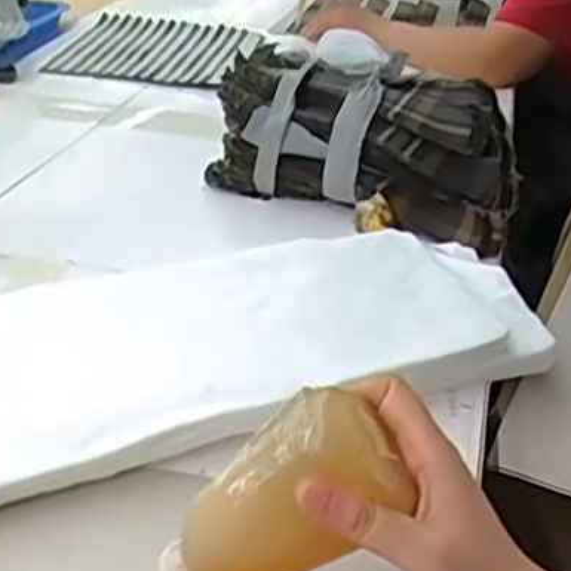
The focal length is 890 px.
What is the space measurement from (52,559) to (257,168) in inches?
16.99

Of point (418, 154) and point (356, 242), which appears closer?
point (356, 242)

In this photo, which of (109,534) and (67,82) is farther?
(67,82)

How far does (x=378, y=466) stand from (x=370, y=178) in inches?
17.02

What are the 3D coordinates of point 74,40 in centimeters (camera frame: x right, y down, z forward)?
(-28.9, -33.6, 122.3)

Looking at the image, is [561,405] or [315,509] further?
[561,405]

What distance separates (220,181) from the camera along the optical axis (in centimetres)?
83.4

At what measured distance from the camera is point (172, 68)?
3.661 ft

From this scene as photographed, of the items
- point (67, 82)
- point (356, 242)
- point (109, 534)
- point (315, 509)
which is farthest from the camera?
point (67, 82)

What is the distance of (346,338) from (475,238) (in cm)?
20.1

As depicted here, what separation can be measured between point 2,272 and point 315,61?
34.5 cm

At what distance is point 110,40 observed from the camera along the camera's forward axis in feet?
4.056

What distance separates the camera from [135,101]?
1.042m

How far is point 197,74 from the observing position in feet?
3.845

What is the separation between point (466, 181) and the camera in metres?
0.768

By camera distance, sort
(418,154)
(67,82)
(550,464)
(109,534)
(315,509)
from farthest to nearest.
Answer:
(67,82), (418,154), (550,464), (109,534), (315,509)

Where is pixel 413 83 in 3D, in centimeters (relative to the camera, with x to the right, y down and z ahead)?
(12.0, -19.0, 82.3)

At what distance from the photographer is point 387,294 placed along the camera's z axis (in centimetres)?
61.9

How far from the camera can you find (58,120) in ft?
3.267

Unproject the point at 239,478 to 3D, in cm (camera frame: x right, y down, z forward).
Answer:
(-2.0, 8.3, 38.7)

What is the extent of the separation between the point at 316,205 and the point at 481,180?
0.492ft

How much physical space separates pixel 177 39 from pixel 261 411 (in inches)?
32.57

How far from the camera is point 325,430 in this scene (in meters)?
0.369
